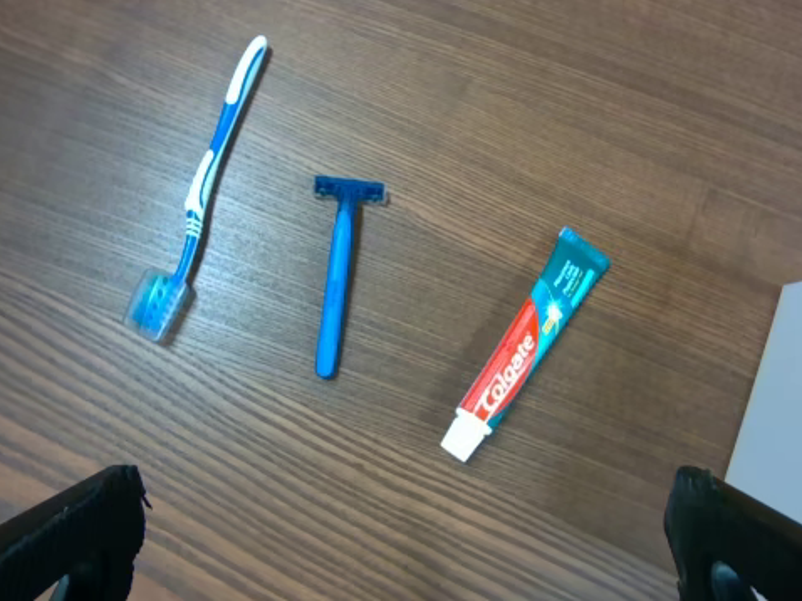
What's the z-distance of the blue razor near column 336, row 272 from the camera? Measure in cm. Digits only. 29.8
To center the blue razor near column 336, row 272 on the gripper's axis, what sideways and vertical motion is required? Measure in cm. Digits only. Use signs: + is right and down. (-3.9, 4.6)
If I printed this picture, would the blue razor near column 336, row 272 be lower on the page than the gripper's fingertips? no
